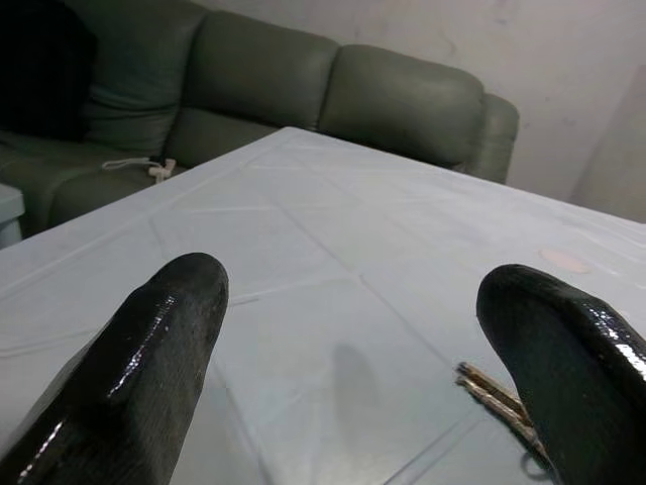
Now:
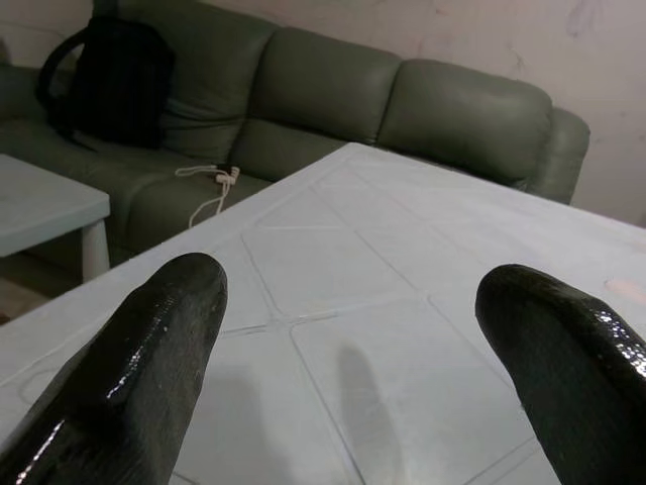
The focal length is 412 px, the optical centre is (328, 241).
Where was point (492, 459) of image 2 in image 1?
[426, 443]
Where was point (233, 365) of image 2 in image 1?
hidden
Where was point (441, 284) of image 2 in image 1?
[376, 262]
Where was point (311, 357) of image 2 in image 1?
[223, 347]
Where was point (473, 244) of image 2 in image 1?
[411, 221]
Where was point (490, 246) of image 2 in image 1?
[427, 223]
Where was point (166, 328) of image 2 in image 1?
on the gripper
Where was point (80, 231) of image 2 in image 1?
out of view
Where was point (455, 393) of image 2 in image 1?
[388, 374]
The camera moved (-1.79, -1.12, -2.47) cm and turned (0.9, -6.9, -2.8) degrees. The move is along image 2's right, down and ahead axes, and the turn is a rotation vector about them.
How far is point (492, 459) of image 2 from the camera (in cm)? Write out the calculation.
Same point in image 1: (426, 443)
Lens distortion: small
Without the rotation = (426, 443) rotated by (-0.9, 6.9, 2.8) degrees = (470, 465)
Shift in x = 470 − 492 = -22 px
Pixels from centre = 470 − 328 = 142 px
Depth = (focal length × move right − pixels from centre × move ahead) ÷ shift = (412 × (-1.79) − 142 × (-2.47)) ÷ (-22) = (-737.48 − (-350.74)) ÷ (-22) = -386.74 ÷ (-22) = 17.6 cm
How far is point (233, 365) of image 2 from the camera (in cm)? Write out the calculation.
Same point in image 1: hidden, so can't triangulate
Depth by eye ≈ 19.2 cm
